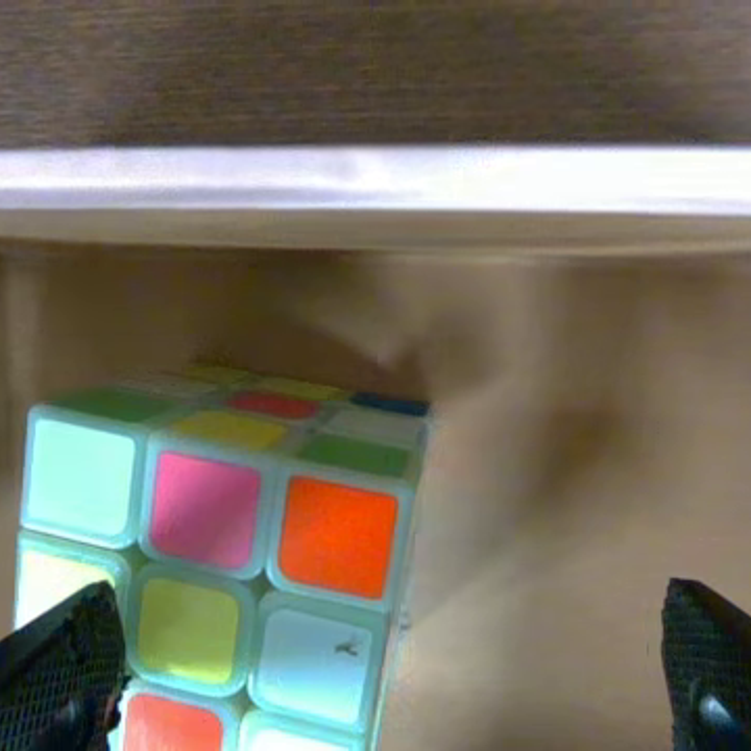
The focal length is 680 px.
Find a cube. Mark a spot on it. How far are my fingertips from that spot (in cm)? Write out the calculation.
Where the fingertips would meet: pixel (374, 621), depth ≈ 9.5 cm
Cube: pixel (215, 574), depth ≈ 10.0 cm
Ahead = object depth - fingertip depth = 10.0 - 9.5 = 0.5 cm
Right of the fingertips ≈ -2.3 cm
Down from the fingertips ≈ -0.5 cm
Distance = sqrt(ahead^2 + right^2 + down^2) = sqrt(0.5^2 + (-2.3)^2 + (-0.5)^2) = 2.4 cm
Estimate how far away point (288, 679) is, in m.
0.100
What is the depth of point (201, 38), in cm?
14.2
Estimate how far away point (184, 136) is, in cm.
14.5
